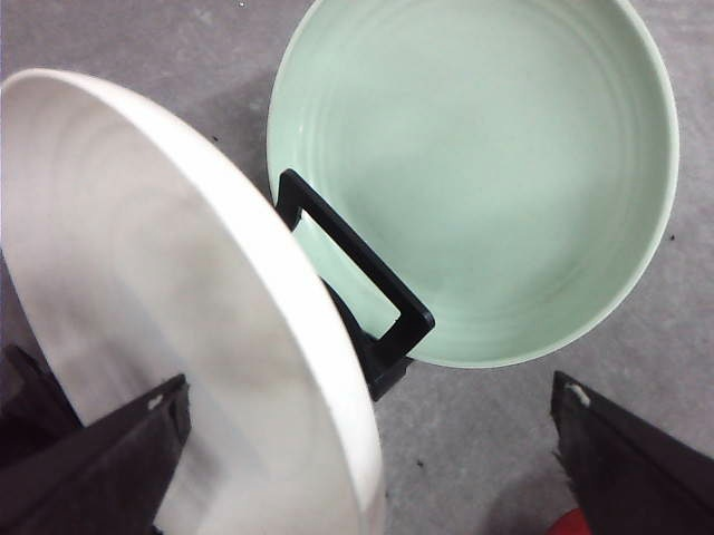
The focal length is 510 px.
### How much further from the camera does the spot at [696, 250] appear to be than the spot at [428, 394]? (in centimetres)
7.5 cm

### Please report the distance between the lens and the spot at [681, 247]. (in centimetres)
37.5 cm

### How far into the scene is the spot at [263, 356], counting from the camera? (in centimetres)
17.0 cm

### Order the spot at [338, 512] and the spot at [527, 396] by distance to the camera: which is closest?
The spot at [338, 512]

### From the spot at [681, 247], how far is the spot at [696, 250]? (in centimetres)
1.3 cm

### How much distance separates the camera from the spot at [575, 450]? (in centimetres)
11.0 cm

